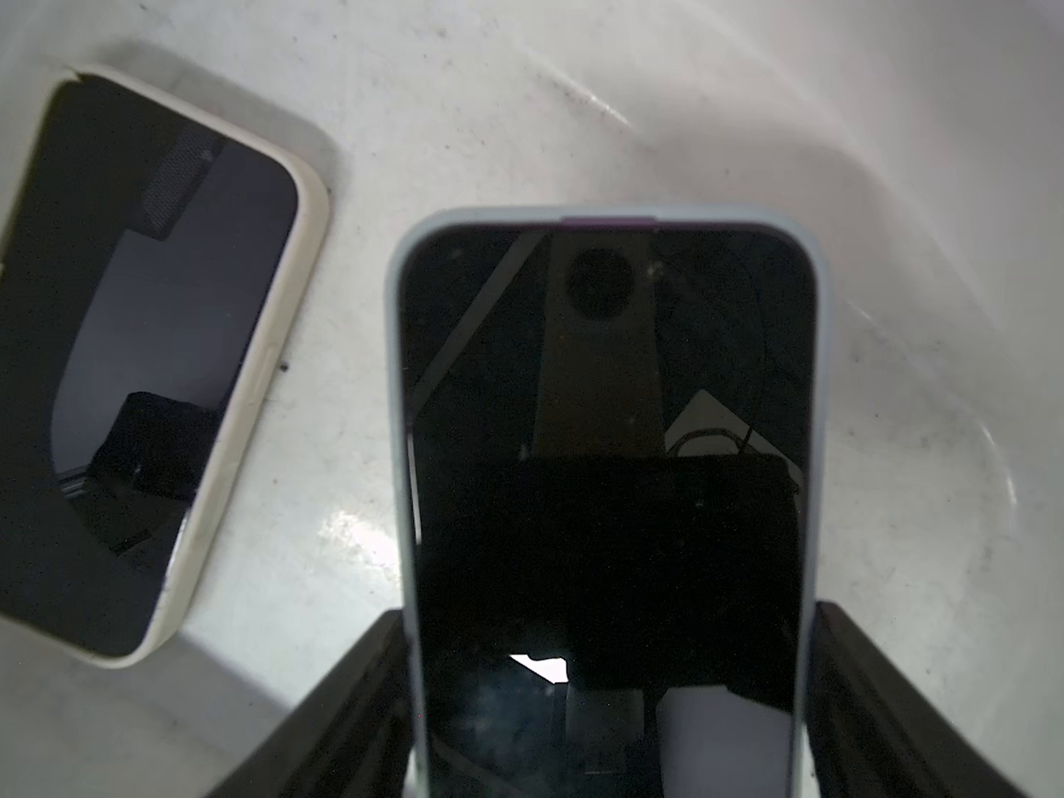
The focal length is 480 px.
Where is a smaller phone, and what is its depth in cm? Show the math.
Location: (643, 706)
Edge pixels: (398, 502), (817, 502)
Span in pixels = 817 − 398 = 419 px
True span ≈ 7.4 cm
Distance = focal length × true span / span in pixels = 480 × 7.4 / 419 = 8.5 cm
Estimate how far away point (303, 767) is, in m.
0.061
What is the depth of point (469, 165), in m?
0.136
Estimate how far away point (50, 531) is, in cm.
13.7
